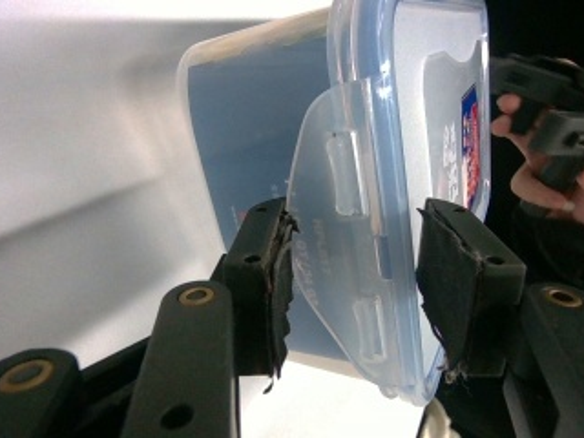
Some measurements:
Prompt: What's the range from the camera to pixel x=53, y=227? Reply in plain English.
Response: Approximately 11.4 cm.

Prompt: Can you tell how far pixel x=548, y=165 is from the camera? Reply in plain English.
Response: About 27.8 cm from the camera.

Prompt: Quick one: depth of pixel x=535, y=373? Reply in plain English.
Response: Around 6.5 cm.

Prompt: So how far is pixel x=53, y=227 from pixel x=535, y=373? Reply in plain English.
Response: That's roughly 12.1 cm.

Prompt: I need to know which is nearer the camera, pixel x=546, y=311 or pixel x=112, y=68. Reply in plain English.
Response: Should be pixel x=546, y=311.

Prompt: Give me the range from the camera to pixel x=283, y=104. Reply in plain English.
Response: The camera is 10.6 cm from pixel x=283, y=104.

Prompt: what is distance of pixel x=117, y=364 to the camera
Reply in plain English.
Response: Somewhere near 6.8 cm.

